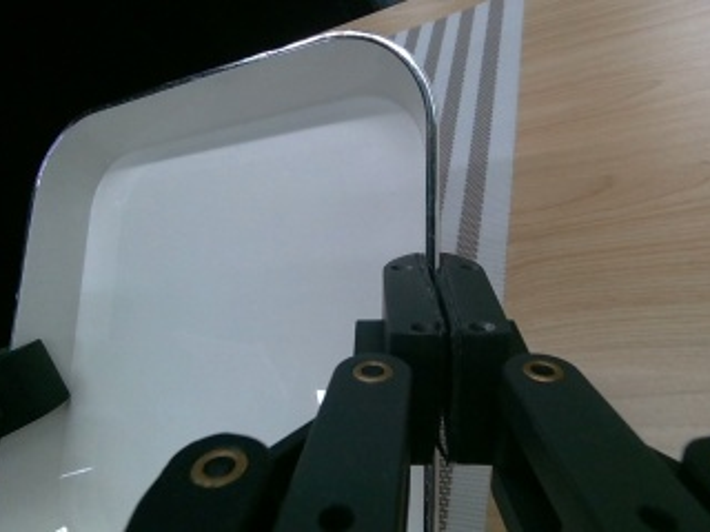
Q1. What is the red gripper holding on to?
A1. The gripper is black, not red; it holds a rim.

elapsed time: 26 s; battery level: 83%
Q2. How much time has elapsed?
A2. The elapsed time is 26 seconds.

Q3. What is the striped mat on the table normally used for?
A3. Protecting the table surface

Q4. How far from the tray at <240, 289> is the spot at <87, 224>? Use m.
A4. 0.070 m.

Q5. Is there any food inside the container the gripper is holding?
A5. No, the container is empty.

